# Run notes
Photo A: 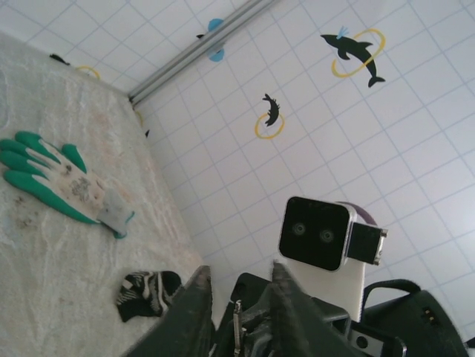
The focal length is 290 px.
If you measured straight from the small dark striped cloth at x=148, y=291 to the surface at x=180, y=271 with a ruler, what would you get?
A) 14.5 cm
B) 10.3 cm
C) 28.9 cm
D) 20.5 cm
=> A)
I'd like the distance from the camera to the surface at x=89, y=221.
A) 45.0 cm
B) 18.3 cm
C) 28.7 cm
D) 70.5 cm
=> A)
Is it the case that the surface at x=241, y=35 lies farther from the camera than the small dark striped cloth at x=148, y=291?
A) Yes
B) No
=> A)
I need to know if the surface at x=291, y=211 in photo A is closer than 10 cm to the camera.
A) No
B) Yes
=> A)
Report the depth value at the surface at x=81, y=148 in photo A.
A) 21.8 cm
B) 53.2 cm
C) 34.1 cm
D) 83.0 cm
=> B)
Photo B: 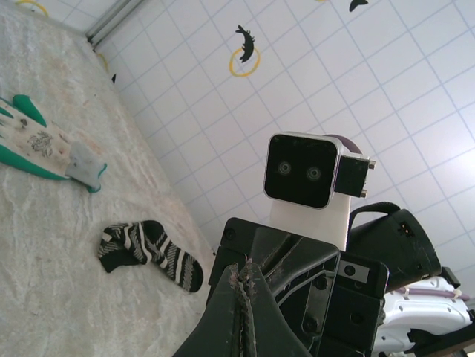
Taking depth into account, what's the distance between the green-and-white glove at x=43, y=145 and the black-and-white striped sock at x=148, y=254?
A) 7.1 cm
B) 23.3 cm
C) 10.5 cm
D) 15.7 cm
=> B)
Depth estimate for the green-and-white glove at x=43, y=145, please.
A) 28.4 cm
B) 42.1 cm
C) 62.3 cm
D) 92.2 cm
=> B)
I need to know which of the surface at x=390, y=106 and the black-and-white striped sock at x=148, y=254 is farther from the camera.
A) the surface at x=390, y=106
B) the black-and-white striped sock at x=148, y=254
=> A)
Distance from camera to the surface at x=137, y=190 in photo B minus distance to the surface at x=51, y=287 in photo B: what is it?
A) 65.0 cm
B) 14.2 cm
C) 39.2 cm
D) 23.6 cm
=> D)
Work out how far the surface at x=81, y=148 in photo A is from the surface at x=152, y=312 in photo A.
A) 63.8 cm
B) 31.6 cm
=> B)
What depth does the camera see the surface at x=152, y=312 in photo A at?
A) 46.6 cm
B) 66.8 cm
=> A)
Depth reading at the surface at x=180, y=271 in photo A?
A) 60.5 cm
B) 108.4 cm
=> A)
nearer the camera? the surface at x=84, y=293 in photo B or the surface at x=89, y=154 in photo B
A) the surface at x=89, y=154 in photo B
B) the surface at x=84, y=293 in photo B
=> B)
